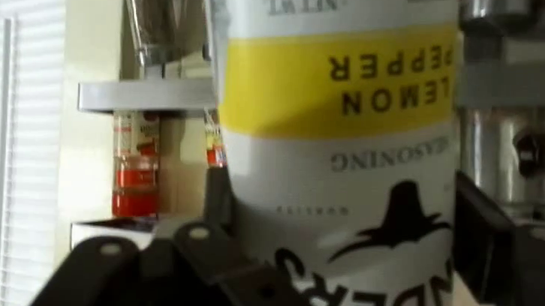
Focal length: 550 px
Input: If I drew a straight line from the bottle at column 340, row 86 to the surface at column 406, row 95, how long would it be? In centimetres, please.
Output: 1.6
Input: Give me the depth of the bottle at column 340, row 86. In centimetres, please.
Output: 12.3
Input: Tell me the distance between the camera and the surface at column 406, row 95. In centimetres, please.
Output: 12.7
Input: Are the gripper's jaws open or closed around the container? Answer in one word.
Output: Closed
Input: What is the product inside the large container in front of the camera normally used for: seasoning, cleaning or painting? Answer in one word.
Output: Seasoning
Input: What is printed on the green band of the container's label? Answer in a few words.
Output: The band is yellow; it says "Lemon Pepper".
